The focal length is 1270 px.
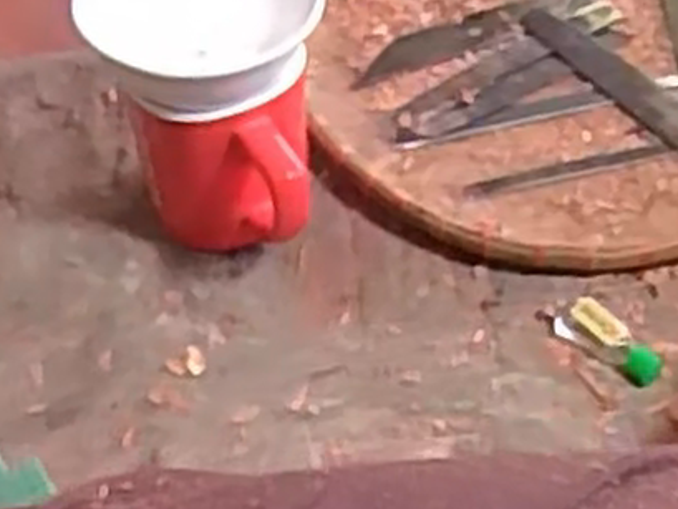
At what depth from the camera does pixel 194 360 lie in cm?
55.4

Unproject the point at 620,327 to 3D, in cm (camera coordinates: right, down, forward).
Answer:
(11.9, 3.1, 53.3)

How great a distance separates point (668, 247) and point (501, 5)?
0.192 m

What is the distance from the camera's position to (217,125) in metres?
0.524

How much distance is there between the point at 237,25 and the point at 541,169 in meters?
0.180

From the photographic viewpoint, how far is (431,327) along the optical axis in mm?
557

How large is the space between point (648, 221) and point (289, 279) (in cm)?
16.9

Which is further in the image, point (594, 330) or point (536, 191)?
point (536, 191)

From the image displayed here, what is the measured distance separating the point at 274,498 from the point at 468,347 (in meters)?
0.227

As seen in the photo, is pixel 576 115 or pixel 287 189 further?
pixel 576 115

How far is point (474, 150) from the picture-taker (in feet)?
2.039

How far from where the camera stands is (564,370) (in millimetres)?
530

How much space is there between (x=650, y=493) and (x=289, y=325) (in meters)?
0.277

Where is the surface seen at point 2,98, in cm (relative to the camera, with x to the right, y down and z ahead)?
(-17.1, -8.1, 66.9)

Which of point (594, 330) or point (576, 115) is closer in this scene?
point (594, 330)

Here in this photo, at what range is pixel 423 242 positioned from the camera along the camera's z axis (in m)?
0.587

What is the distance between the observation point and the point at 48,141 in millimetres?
648

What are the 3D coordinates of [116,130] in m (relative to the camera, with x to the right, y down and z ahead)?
(-0.110, -0.063, 0.647)

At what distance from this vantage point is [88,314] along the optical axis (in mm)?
580

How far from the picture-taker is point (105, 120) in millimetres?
654

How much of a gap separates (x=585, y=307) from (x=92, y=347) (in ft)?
0.699
